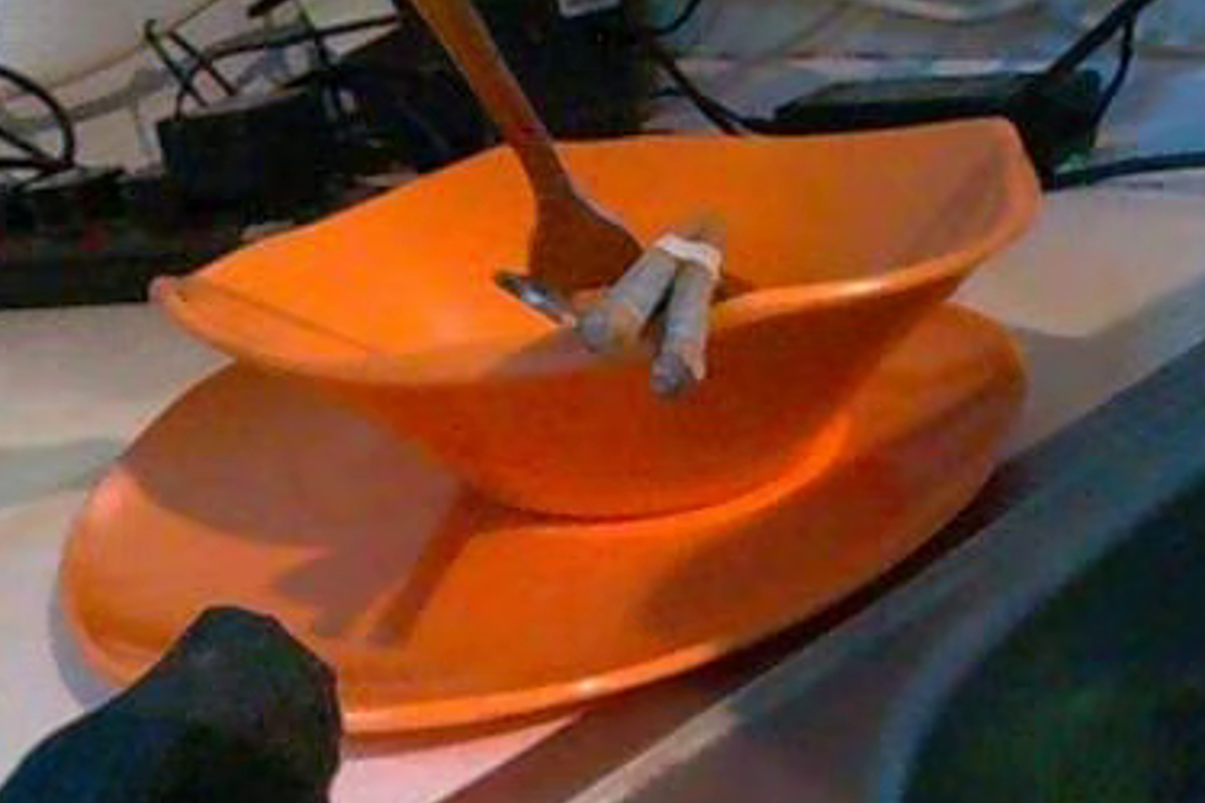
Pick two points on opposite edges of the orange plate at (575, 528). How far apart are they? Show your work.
Real size: about 20.1 cm
Opposite edges: (63, 572), (972, 494)
Apparent size = sqrt((972 - 63)^2 + (572 - 494)^2) = 912 px
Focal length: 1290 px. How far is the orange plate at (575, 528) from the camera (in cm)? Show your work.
Distance from the camera = focal length * real size / apparent size = 1290 * 20.1 / 912 = 28.4 cm
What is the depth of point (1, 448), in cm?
41.6
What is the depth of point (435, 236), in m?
0.36
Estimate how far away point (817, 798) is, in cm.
20.6
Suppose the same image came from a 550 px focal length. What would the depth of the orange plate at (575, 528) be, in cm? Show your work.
Distance from the camera = focal length * real size / apparent size = 550 * 20.1 / 912 = 12.1 cm
